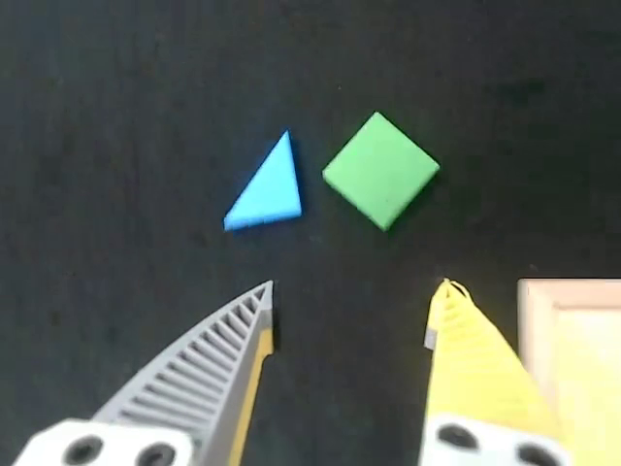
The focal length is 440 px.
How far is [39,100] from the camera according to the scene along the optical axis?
201mm

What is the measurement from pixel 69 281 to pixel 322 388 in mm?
123

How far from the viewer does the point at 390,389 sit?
0.189 m

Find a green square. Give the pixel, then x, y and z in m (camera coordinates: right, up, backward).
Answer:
(380, 170), at (0.032, 0.023, -0.179)

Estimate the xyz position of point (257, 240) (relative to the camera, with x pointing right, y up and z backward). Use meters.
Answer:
(-0.019, -0.005, -0.192)

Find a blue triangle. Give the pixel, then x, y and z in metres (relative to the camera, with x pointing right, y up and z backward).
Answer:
[267,189], at (-0.014, 0.016, -0.184)

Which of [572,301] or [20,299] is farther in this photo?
[20,299]

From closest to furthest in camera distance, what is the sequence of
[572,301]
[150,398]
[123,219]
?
[150,398], [572,301], [123,219]

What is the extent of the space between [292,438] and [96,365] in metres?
0.094

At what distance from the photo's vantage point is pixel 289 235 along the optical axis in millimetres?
191

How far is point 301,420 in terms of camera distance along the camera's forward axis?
0.632 feet

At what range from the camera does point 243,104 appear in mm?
192

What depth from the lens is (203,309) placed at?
0.195m

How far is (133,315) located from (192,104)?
9.7 centimetres

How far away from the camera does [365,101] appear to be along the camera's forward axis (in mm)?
187

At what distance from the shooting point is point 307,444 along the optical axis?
0.633 feet

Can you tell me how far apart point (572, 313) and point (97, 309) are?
202mm

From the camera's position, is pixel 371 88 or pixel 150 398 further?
pixel 371 88

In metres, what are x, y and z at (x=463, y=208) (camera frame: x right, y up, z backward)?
(0.067, 0.008, -0.184)
